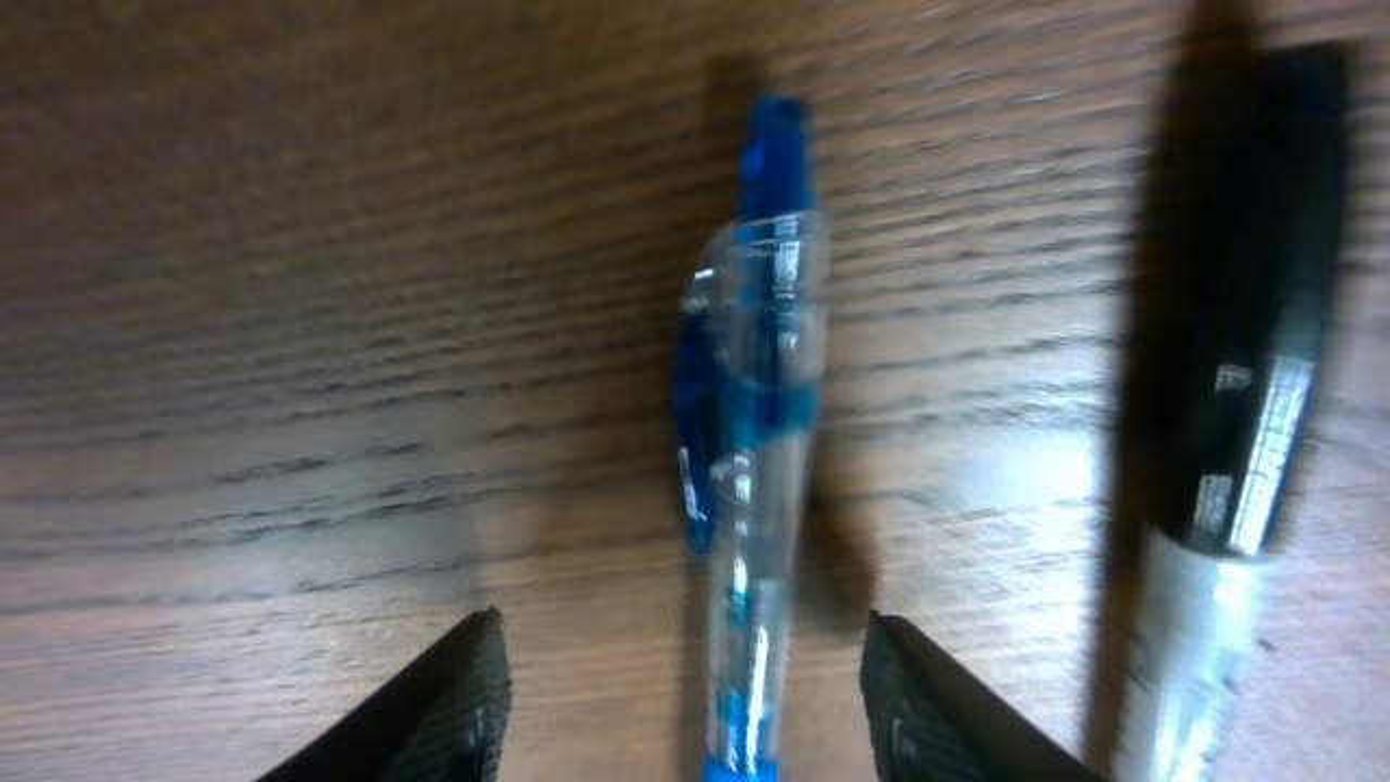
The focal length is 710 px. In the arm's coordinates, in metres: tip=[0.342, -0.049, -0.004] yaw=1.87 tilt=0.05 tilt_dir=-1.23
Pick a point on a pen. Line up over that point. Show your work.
Pen: at (1271, 229)
Going straight down, the gripper lands at: (690, 606)
Gap right in the image ~ 0.058 m
Gap up in the image ~ 0.058 m
Image right, in the arm's axes = (cos(yaw), sin(yaw)) = (cos(1.87), sin(1.87)) = (-0.295, 0.956)
Image up, in the arm's axes = (-sin(yaw), cos(yaw)) = (-0.956, -0.295)
Move = gap right * image right + gap up * image up = 0.058 * (-0.295, 0.956) + 0.058 * (-0.956, -0.295) = (-0.073, 0.038) m
Target = tip + move = (0.342, -0.049) + (-0.073, 0.038) = (0.269, -0.011) m
Distance to move = sqrt((-0.073)**2 + 0.038**2) = 0.082 m
Lined up to begin with (within 0.02 m)? 0.082 >= 0.02, so no
